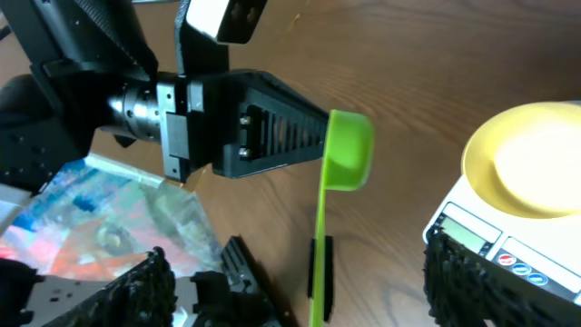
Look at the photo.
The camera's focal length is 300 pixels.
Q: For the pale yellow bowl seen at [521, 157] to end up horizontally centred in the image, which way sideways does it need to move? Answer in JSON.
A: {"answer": "left"}
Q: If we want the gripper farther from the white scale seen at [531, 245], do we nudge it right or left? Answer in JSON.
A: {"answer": "left"}
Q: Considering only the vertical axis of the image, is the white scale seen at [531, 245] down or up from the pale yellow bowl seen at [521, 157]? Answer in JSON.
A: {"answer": "down"}
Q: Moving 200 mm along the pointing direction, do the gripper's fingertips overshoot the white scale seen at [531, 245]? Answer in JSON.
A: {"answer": true}
